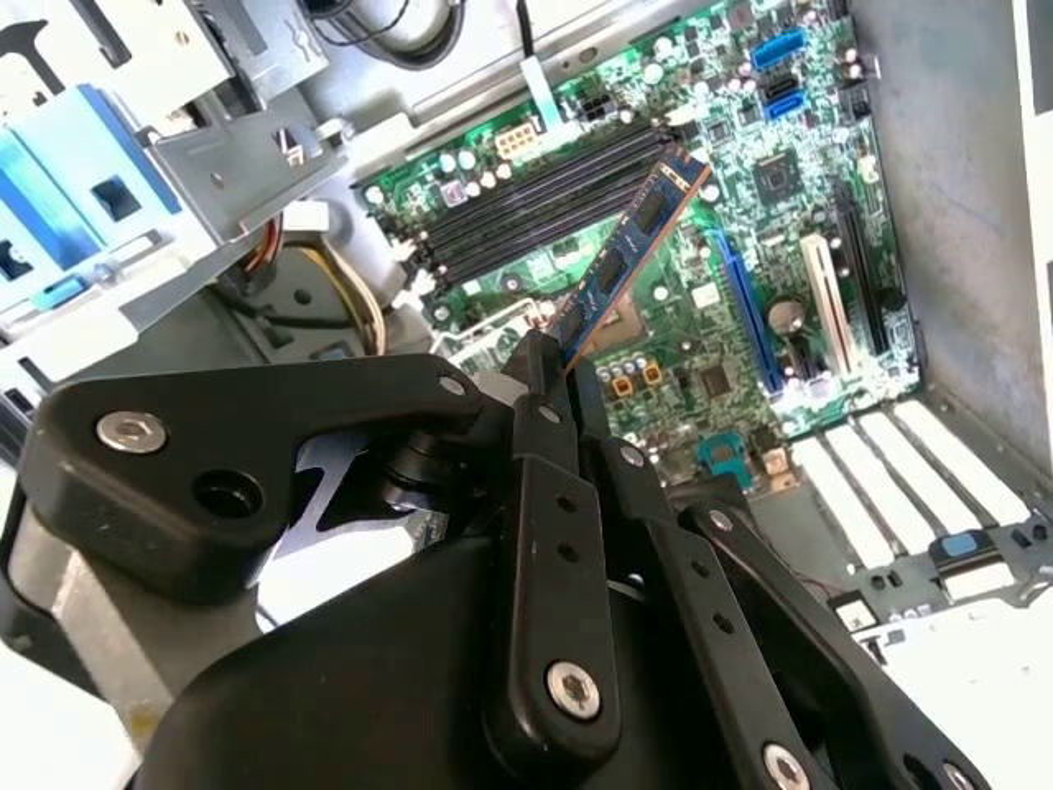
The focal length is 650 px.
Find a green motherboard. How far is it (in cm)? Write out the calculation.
Pixel: (762, 329)
Edges: (585, 75), (792, 471)
Apparent size = √((792 - 585)² + (471 - 75)²) = 447 px
Physical size ≈ 25.1 cm
Distance from the camera = focal length × physical size / apparent size = 650 × 25.1 / 447 = 36.5 cm
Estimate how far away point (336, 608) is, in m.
0.07
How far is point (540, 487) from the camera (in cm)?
9.2
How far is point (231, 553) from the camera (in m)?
0.07
